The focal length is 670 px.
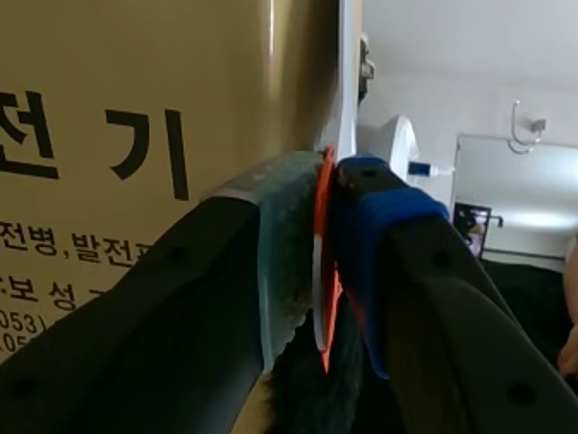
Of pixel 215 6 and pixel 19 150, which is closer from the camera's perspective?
pixel 215 6

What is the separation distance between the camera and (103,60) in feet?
0.413

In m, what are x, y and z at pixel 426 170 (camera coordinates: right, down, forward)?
(0.555, -0.187, 2.672)

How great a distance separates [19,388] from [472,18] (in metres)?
2.157

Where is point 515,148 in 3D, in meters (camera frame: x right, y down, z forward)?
(0.922, -0.278, 2.636)

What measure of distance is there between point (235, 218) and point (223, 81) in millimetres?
36

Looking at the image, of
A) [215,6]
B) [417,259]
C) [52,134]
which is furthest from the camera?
[52,134]

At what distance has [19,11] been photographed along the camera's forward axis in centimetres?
12.4

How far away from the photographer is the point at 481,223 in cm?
271.6

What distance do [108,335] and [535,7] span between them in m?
2.047

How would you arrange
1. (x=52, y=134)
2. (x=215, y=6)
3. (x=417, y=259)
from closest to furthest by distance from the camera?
(x=417, y=259), (x=215, y=6), (x=52, y=134)

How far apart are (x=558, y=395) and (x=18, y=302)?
141mm

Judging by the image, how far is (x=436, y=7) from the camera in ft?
6.633

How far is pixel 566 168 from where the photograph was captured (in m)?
2.588

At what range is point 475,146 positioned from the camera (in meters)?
2.684

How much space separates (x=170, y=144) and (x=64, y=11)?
3.0cm

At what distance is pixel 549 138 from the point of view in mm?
2545

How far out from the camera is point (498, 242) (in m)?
2.716

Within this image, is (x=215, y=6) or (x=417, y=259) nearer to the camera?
(x=417, y=259)

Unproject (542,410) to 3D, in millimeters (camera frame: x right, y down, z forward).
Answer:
(24, 19, 63)

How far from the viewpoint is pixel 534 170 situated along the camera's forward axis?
263.1 centimetres

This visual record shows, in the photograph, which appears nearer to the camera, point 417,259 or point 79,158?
point 417,259

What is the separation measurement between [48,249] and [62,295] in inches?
0.54
